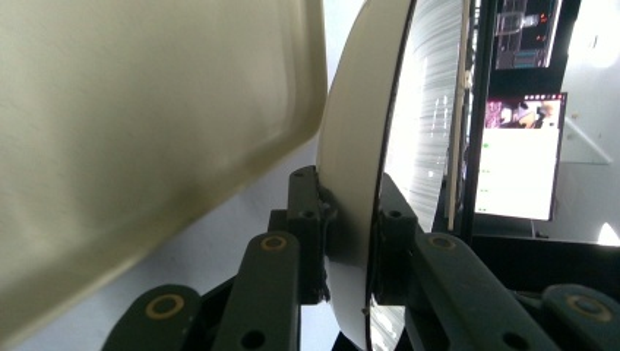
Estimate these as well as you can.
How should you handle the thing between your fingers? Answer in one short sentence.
Keep a firm, steady grip on its edge so it doesn't slip or tip.
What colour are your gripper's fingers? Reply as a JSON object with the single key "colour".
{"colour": "black"}
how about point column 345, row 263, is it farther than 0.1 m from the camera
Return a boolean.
false
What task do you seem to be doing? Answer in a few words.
Moving a plate near a tray
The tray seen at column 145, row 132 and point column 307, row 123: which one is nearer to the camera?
The tray seen at column 145, row 132 is closer to the camera.
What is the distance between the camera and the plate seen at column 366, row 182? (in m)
It's about 0.077 m away.
